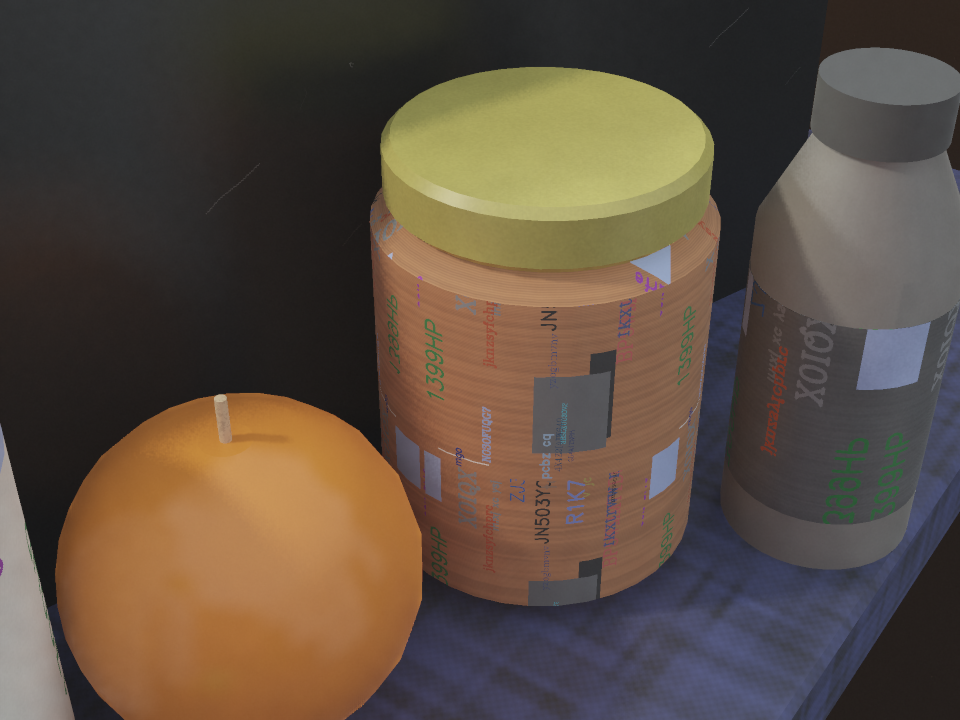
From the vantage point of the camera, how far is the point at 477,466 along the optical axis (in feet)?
1.005

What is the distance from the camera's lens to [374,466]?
286 millimetres

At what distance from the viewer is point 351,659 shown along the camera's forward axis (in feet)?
0.887

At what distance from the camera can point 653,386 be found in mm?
299

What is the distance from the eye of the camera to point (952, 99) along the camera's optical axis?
287 mm

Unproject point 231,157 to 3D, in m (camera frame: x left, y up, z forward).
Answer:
(0.055, 0.045, 0.307)

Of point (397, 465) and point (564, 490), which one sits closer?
point (564, 490)

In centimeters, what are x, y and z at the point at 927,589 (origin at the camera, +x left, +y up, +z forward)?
(-39.1, -20.0, 121.4)

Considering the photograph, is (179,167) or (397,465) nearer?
(179,167)

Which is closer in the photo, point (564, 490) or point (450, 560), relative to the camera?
point (564, 490)

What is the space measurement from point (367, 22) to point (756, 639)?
168 mm

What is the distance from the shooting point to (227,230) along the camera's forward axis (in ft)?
1.036

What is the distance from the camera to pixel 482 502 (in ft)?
1.023

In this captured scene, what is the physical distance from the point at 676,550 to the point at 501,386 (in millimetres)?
86

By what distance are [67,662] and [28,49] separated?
140mm

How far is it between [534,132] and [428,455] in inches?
2.98

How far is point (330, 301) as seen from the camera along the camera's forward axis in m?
0.345

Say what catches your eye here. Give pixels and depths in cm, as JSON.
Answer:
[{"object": "jar", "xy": [544, 326], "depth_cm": 28.1}]
